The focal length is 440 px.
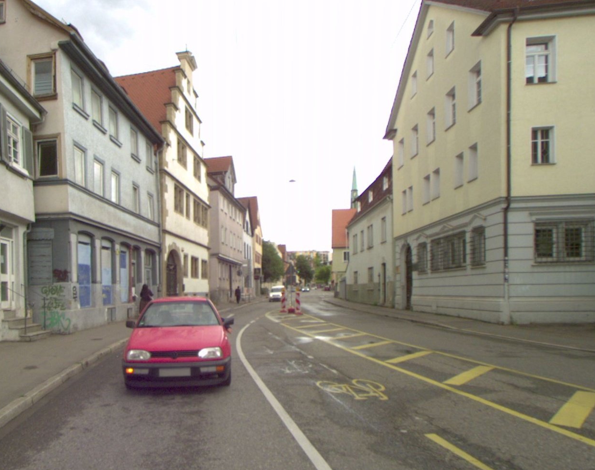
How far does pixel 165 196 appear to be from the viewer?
927 inches

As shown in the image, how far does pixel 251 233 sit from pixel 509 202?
4131 cm

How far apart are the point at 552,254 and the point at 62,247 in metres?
17.2

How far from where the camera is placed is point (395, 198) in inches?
1160

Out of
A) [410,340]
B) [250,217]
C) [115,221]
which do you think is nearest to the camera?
[410,340]

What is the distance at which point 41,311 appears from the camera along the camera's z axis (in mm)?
12688

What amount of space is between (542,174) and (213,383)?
50.8ft

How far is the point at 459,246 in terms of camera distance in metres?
21.2

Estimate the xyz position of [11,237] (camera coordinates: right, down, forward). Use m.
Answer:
(-8.51, -0.04, 11.62)

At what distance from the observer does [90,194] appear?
1477cm

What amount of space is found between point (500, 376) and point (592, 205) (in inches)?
462

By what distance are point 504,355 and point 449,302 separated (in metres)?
10.2

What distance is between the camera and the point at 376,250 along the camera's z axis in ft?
111

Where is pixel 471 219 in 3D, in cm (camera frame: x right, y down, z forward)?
(670, -47, 1994)

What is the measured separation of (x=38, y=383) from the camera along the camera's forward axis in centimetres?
639

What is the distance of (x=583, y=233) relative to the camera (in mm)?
18212

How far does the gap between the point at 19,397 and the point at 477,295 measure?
57.6 ft

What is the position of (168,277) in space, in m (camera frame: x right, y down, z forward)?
(-7.67, 2.41, 24.57)

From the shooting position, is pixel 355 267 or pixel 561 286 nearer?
pixel 561 286

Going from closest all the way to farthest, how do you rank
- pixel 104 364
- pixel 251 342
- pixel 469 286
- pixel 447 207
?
pixel 104 364 < pixel 251 342 < pixel 469 286 < pixel 447 207

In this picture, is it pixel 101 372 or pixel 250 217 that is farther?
pixel 250 217

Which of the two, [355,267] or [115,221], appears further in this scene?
[355,267]

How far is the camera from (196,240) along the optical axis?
30053 mm
